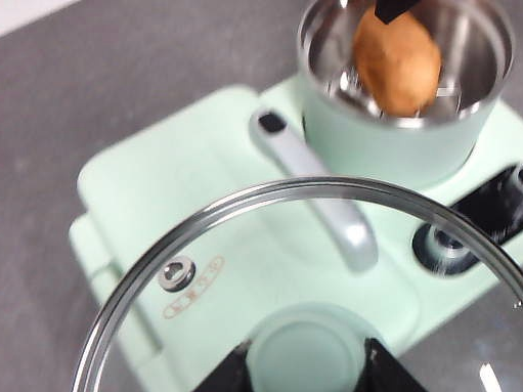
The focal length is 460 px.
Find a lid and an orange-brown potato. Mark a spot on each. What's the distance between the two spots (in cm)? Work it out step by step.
Lid: at (265, 270), depth ≈ 32.4 cm
Orange-brown potato: at (397, 58), depth ≈ 34.1 cm
Offset in the image plane ≈ 18.1 cm
Depth offset = 34.1 − 32.4 = 1.7 cm
Distance = √(offset in the image plane² + depth offset²) = √(18.1² + 1.7²) = 18.2 cm
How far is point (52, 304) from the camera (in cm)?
41.4
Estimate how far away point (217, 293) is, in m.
0.319
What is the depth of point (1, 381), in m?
0.386
